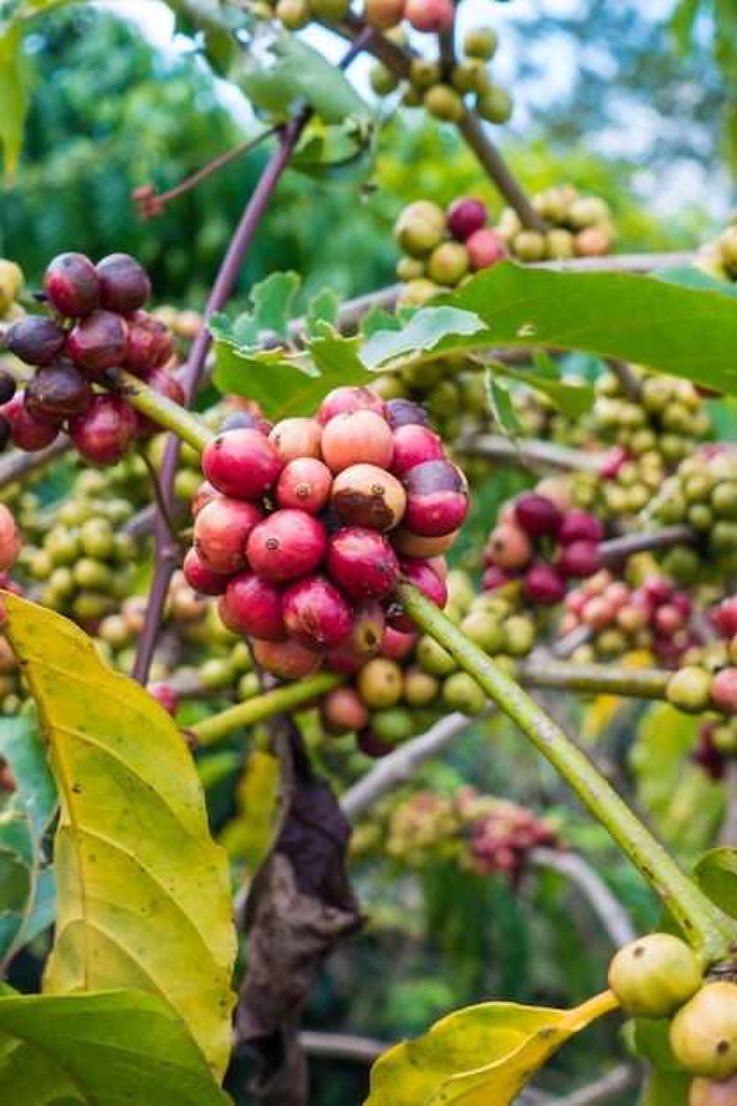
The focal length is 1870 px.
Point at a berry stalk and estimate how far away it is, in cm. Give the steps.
Position in the image: (264, 707)
Opposite edges: (193, 737), (343, 674)
Span in pixels = √((343 − 193)² + (737 − 674)²) = 163 px
Real span ≈ 3.7 cm
Distance = focal length × real span ÷ span in pixels = 1870 × 3.7 ÷ 163 = 42.4 cm
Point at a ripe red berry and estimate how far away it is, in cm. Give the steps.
Position in the image: (317, 613)
Opposite edges: (296, 580), (338, 647)
Span in pixels = √((338 − 296)² + (647 − 580)²) = 79 px
Real span ≈ 1.4 cm
Distance = focal length × real span ÷ span in pixels = 1870 × 1.4 ÷ 79 = 33.1 cm
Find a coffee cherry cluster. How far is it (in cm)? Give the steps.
Position in the image: (322, 529)
Opposite edges: (230, 628), (421, 419)
Span in pixels = √((421 − 230)² + (628 − 419)²) = 283 px
Real span ≈ 5.0 cm
Distance = focal length × real span ÷ span in pixels = 1870 × 5.0 ÷ 283 = 33.0 cm
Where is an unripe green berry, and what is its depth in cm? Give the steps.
Position in the image: (654, 976)
Opposite edges: (612, 990), (699, 960)
Span in pixels = √((699 − 612)² + (990 − 960)²) = 92 px
Real span ≈ 1.4 cm
Distance = focal length × real span ÷ span in pixels = 1870 × 1.4 ÷ 92 = 28.5 cm
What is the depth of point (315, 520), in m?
0.328
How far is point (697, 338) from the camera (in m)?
0.386
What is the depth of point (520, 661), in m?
0.470
